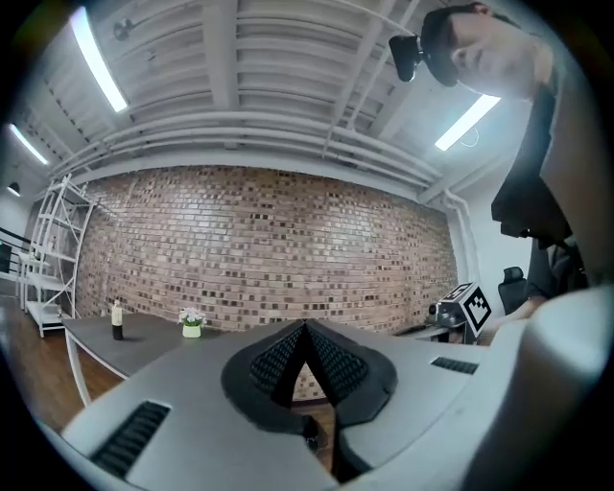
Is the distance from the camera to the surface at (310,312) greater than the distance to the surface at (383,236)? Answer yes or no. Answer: no
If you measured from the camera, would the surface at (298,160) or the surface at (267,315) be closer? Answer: the surface at (267,315)
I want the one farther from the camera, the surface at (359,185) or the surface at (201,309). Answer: the surface at (359,185)
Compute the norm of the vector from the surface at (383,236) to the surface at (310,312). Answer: 3.8 ft
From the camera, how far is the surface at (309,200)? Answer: 4.8 ft
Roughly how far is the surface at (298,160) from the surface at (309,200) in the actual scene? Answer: 1.9 ft
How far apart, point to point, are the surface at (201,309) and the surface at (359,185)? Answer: 7.0 ft
